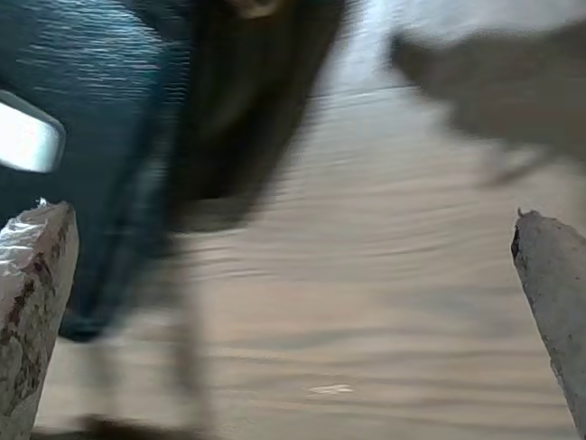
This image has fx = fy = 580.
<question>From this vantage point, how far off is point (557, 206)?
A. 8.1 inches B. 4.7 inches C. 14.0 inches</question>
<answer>C.</answer>
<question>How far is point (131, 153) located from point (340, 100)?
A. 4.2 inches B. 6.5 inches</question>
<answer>B.</answer>
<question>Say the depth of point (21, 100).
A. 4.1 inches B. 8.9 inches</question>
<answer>B.</answer>
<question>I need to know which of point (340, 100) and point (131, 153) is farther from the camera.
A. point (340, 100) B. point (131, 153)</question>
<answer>A.</answer>
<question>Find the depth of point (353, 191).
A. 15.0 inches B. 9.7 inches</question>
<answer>A.</answer>
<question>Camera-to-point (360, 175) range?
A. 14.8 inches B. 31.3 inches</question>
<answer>A.</answer>
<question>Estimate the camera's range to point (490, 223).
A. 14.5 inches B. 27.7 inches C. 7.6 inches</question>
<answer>A.</answer>
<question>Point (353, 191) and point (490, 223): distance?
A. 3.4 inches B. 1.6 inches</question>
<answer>A.</answer>
